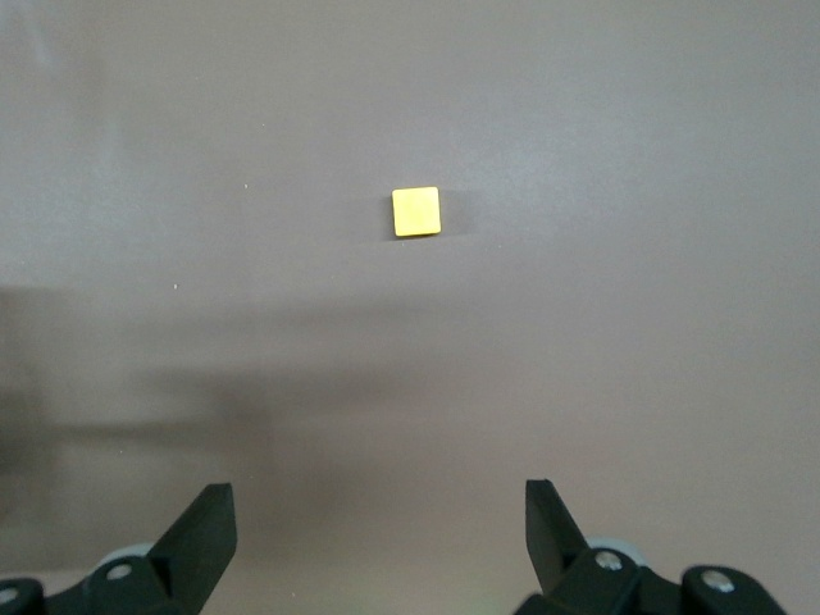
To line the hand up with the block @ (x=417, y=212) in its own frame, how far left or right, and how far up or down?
You'd move 1.9 centimetres right and 12.2 centimetres up.
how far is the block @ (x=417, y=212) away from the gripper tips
My estimate: 42.1 centimetres.
